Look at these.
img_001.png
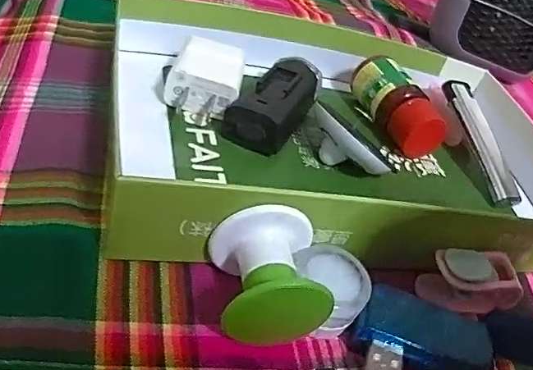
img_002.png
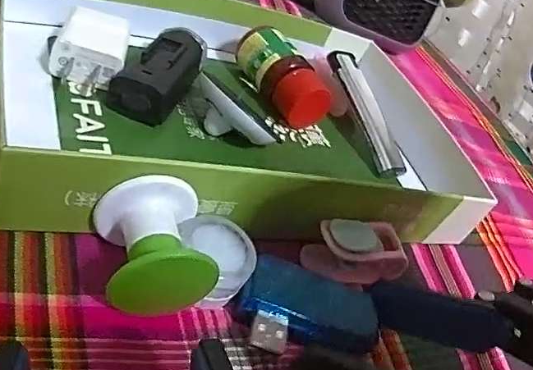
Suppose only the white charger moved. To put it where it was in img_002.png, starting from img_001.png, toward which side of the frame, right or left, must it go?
left
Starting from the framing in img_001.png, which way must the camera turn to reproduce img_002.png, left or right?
right
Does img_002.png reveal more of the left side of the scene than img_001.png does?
no
